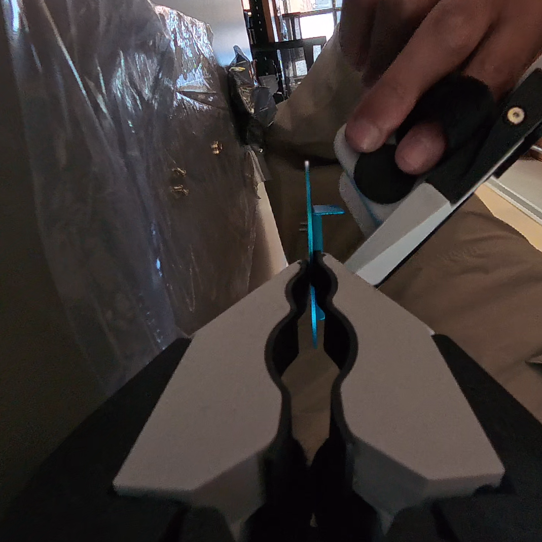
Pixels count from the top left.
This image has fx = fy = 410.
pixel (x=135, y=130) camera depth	16.2 cm
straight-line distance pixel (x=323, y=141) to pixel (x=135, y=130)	28.5 cm
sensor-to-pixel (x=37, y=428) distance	8.7 cm
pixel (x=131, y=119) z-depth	15.9 cm
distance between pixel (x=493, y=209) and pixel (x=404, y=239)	413.4 cm
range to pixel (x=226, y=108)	36.6 cm
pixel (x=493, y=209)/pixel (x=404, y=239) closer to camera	pixel (x=404, y=239)
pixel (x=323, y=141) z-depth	41.5 cm
